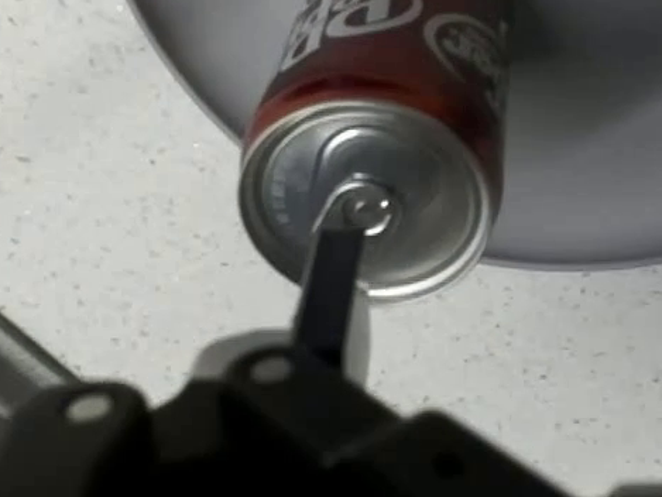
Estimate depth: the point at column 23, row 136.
Maybe 35.1 centimetres.
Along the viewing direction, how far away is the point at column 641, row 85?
The camera is 30.3 centimetres from the point at column 641, row 85.
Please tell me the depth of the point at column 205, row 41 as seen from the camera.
Looks like 30.7 centimetres.
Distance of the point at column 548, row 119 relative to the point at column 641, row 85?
Somewhere around 3.1 centimetres.
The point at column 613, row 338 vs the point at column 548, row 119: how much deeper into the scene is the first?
About 5.5 centimetres further away.
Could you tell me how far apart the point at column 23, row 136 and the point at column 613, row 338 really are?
Around 21.5 centimetres, point to point.
